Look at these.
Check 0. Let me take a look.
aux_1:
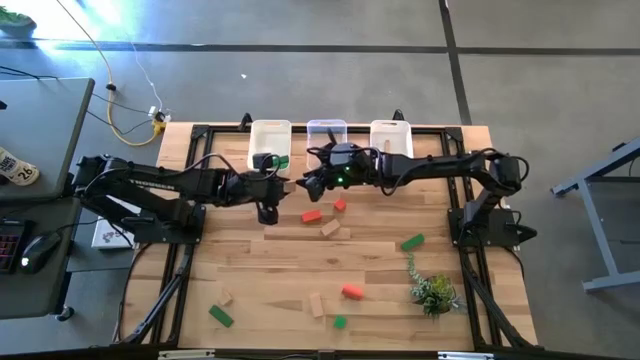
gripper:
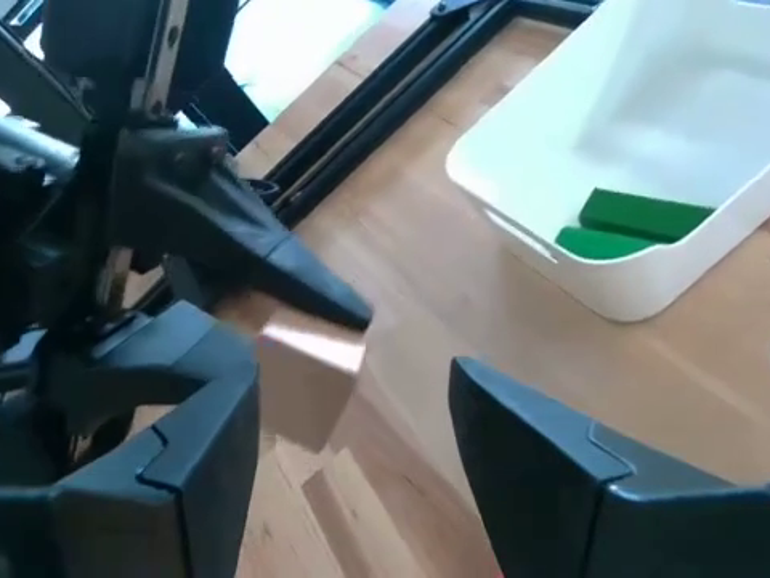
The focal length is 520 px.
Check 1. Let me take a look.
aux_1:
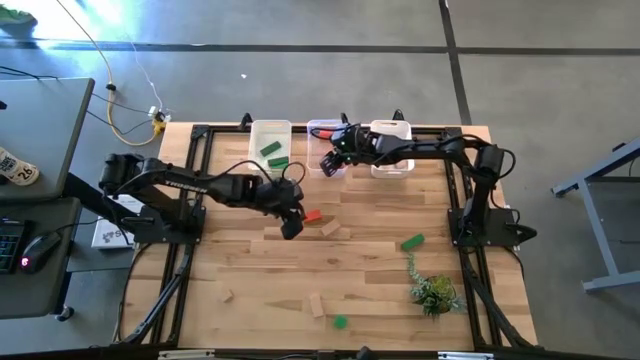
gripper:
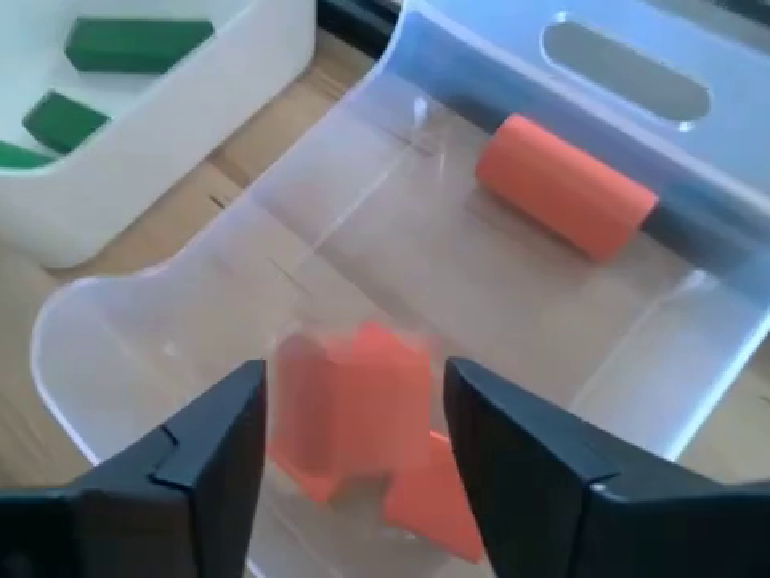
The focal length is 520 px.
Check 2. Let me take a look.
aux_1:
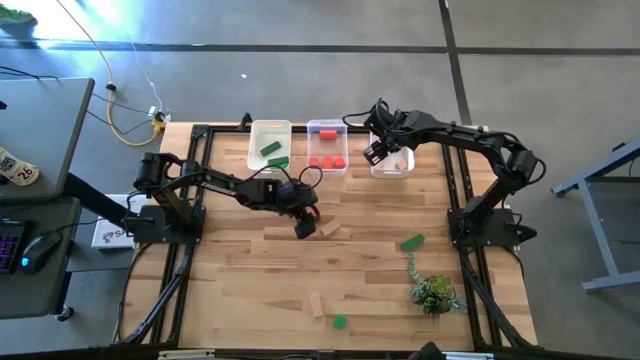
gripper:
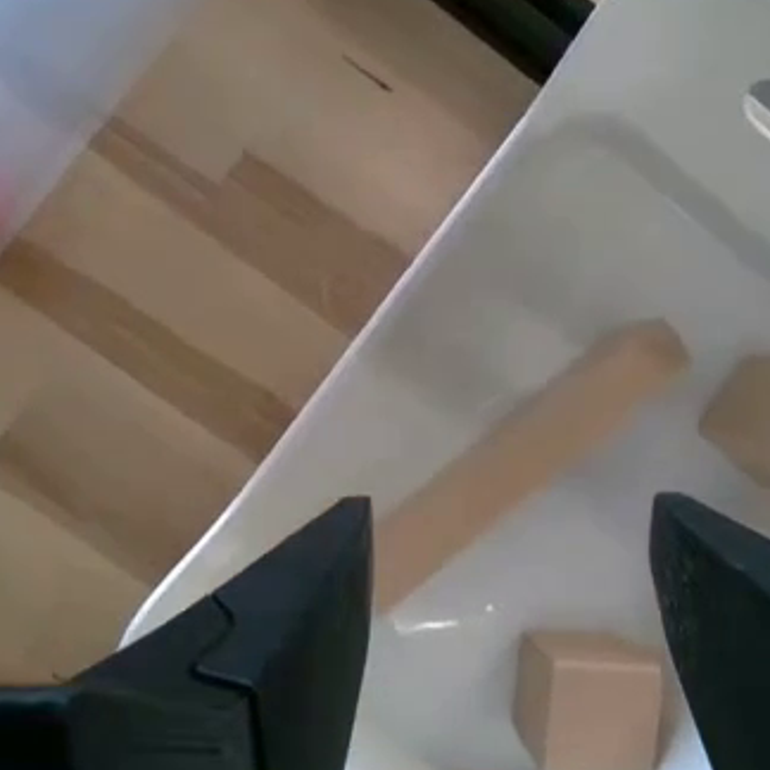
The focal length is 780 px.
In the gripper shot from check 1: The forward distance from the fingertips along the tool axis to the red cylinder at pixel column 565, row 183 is 0.100 meters.
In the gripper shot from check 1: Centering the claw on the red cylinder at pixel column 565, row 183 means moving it 0.084 meters to the right and 0.025 meters up.
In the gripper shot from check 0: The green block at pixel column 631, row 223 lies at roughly 0.308 meters from the camera.
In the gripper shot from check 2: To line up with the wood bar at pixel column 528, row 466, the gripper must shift right.
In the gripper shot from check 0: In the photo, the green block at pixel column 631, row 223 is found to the right of the gripper.
